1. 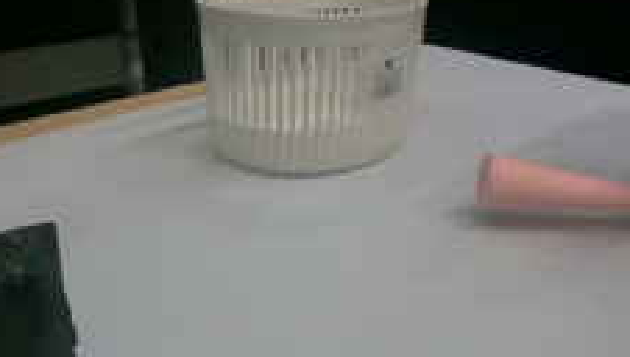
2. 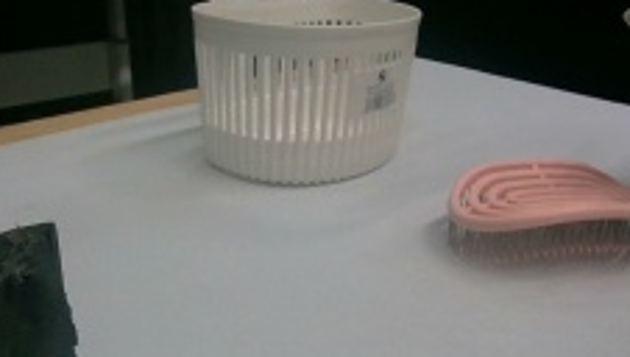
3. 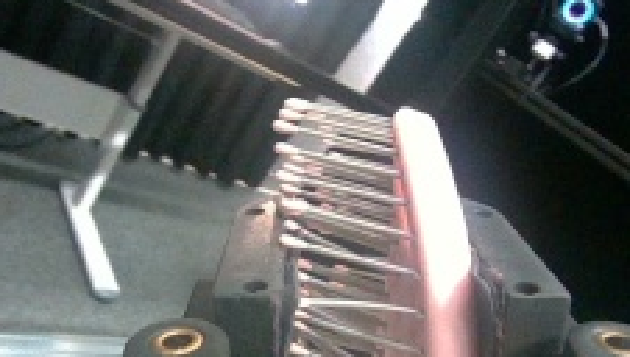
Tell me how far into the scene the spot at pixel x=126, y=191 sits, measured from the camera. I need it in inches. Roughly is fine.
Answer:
About 81 inches.
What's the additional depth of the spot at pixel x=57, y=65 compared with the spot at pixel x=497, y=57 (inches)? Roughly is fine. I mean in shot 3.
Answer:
Around 17 inches, I think.
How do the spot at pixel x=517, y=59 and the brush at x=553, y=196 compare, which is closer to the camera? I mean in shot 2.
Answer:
The nearer one is the brush at x=553, y=196.
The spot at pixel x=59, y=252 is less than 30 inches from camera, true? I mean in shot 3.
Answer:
Nope
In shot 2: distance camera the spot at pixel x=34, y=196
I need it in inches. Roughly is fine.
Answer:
It's about 14 inches away.
